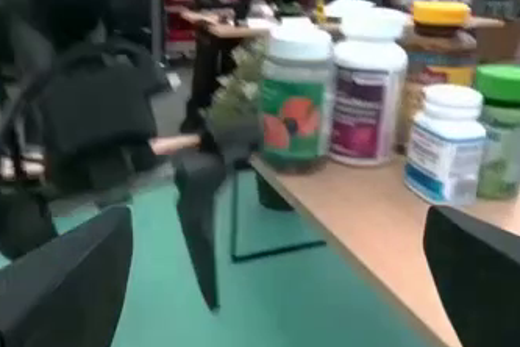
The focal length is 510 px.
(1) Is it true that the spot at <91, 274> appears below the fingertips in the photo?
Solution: Yes
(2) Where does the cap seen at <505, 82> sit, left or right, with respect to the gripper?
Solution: Right
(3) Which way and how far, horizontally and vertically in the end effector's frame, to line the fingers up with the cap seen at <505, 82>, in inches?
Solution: Right 7.5 inches and down 1.4 inches
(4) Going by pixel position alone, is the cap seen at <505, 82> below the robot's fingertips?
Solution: No
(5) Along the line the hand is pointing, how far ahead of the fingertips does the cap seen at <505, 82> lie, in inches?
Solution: 10.4 inches
